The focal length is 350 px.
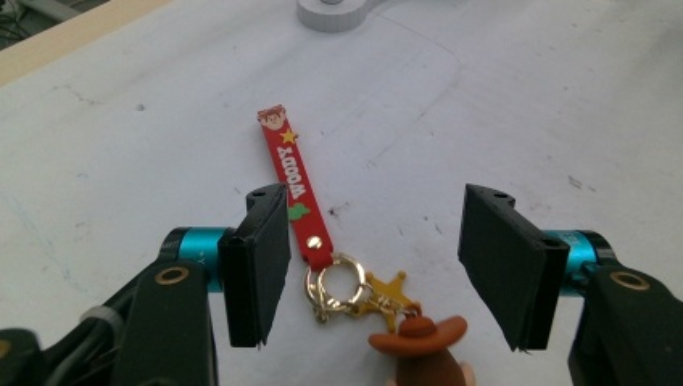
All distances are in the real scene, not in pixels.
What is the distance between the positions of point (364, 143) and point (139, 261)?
14.2 centimetres

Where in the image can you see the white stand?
(339, 15)

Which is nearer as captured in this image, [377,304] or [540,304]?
[540,304]

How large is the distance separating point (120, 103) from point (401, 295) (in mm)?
223

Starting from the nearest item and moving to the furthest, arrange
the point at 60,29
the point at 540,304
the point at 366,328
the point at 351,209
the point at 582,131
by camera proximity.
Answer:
the point at 540,304, the point at 366,328, the point at 351,209, the point at 582,131, the point at 60,29

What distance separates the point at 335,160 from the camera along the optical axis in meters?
0.214

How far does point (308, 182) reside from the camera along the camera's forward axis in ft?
0.644

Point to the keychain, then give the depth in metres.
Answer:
[322,242], 0.179 metres

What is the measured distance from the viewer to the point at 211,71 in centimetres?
25.4

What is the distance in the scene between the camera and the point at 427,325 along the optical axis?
0.452ft

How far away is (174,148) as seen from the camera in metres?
0.218

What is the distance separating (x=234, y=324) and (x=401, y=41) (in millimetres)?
258

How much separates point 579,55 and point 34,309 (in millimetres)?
383

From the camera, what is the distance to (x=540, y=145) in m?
0.222

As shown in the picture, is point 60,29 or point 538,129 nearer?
point 538,129

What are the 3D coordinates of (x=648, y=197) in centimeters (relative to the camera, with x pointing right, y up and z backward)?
(17.9, -0.2, -20.2)

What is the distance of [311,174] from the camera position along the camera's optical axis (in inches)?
8.21

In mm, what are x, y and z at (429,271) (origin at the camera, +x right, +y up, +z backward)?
(45, -40, -178)

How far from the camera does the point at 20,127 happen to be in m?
0.226
